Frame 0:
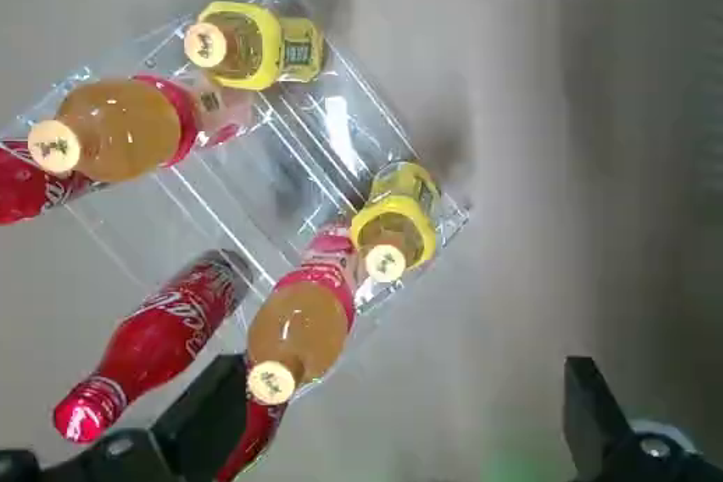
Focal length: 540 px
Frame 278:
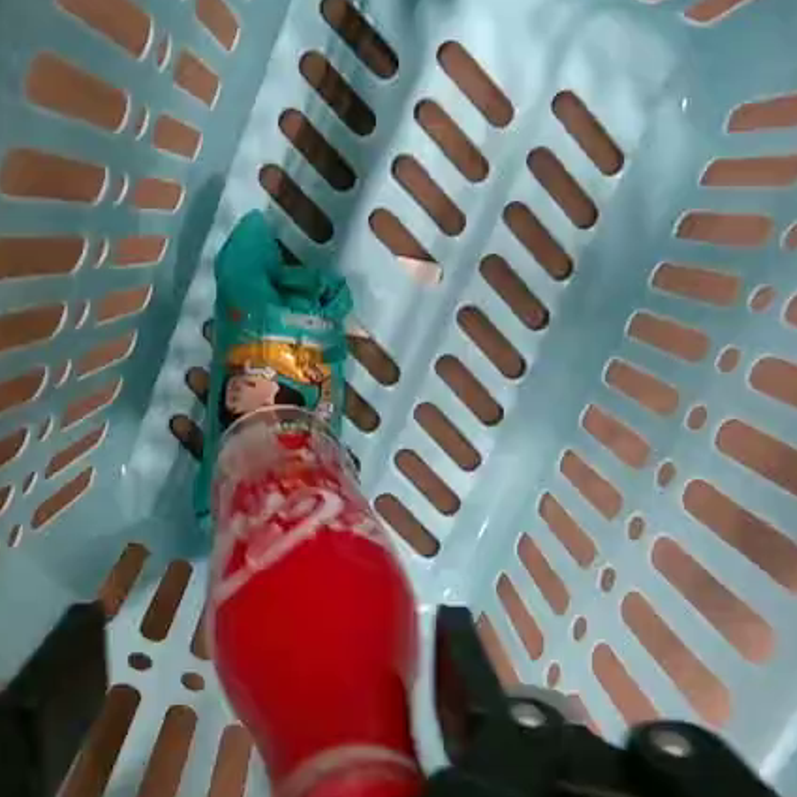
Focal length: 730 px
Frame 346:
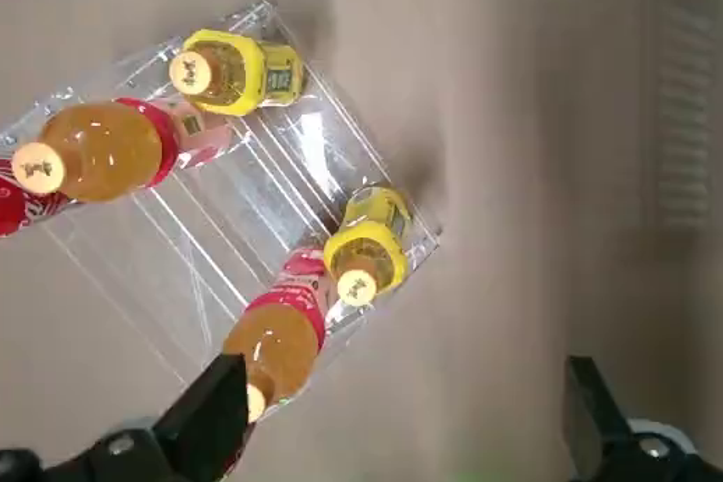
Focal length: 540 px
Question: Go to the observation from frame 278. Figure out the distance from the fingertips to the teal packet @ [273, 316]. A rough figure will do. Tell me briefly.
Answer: Distance from the claw tips to the teal packet @ [273, 316] is estimated at 116 millimeters.

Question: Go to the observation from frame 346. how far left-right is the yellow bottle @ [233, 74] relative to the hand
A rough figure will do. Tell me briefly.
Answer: Measured sideways from the fingers, the position of the yellow bottle @ [233, 74] is 143 millimeters left.

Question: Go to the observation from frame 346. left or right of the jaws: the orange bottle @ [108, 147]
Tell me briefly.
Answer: Relative to the gripper, the orange bottle @ [108, 147] is on the left.

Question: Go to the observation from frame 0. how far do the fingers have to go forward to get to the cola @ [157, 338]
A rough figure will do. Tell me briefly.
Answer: The approach-axis offset between the TCP and the cola @ [157, 338] is 168 millimeters.

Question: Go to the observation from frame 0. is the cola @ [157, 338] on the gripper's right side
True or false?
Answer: false

